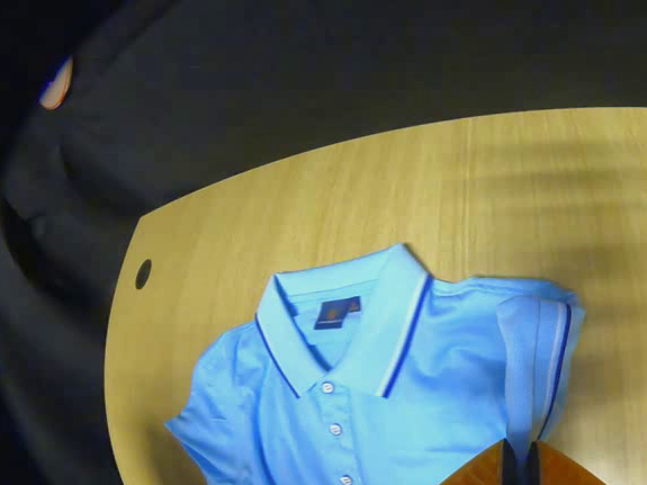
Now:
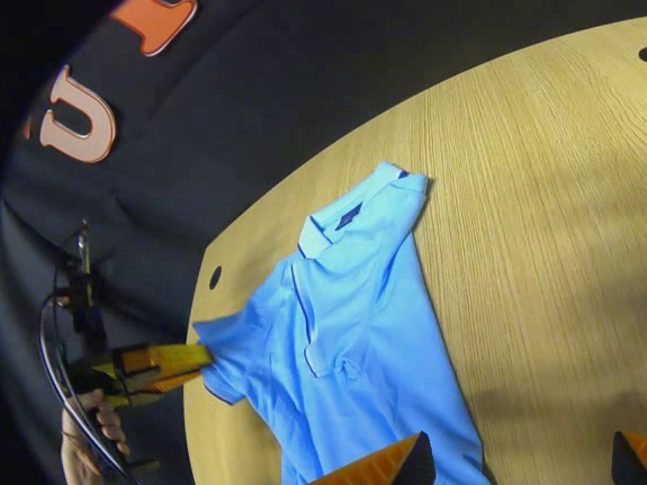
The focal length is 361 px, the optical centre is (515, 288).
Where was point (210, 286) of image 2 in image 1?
[137, 284]
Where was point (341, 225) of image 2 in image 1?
[323, 322]
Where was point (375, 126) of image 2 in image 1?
[386, 148]
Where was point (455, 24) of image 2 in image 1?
[566, 51]
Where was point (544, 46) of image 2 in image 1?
out of view
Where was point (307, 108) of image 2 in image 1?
[301, 99]
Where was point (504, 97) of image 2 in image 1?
[592, 194]
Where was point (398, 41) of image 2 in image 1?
[475, 45]
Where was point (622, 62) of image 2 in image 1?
out of view
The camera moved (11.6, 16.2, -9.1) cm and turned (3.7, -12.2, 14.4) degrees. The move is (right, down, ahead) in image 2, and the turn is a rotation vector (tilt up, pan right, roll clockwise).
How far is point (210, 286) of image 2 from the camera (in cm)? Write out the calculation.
Same point in image 1: (137, 284)
Lens distortion: too large to triangulate
Estimated depth ≈ 53.1 cm
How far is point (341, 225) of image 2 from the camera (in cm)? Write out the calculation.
Same point in image 1: (323, 322)
Lens distortion: too large to triangulate
Estimated depth ≈ 37.8 cm
